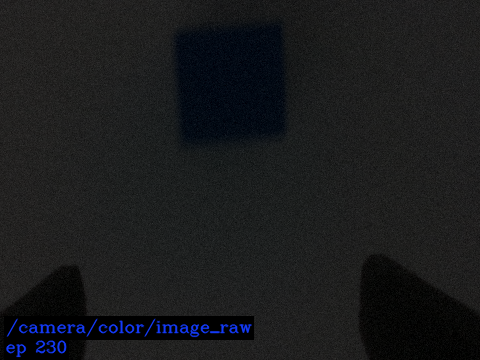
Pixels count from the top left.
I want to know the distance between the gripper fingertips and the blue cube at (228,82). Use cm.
10.7 centimeters

